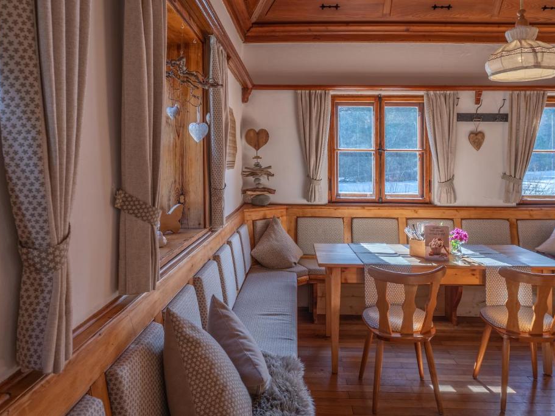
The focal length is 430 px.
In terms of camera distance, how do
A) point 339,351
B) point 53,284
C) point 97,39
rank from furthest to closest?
point 339,351
point 97,39
point 53,284

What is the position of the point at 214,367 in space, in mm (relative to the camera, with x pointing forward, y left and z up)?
(1387, 205, -521)

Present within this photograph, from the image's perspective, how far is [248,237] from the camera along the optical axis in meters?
4.22

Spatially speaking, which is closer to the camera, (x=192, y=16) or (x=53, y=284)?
(x=53, y=284)

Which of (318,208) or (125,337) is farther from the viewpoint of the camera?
(318,208)

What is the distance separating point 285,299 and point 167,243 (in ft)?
3.63

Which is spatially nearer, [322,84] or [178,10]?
[178,10]

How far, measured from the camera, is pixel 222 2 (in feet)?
11.7

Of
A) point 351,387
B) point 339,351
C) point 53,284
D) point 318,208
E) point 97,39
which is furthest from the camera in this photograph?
point 318,208

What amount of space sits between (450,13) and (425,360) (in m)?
3.52

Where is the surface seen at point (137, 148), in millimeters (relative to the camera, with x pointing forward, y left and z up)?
(1456, 480, 204)

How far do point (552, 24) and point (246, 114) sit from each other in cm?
346

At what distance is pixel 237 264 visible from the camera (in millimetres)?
3428

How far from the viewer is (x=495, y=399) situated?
2714mm

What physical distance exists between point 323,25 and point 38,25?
4213 mm

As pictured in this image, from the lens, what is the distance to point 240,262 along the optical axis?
11.8 feet

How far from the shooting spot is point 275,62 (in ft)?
16.0

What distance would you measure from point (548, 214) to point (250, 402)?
4396 millimetres

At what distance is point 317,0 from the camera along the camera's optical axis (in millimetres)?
4402

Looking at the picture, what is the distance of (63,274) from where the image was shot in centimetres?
96

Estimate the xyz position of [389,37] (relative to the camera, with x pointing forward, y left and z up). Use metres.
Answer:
(4.77, -1.26, 1.91)

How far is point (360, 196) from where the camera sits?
4952 mm

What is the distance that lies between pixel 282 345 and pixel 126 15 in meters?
1.79
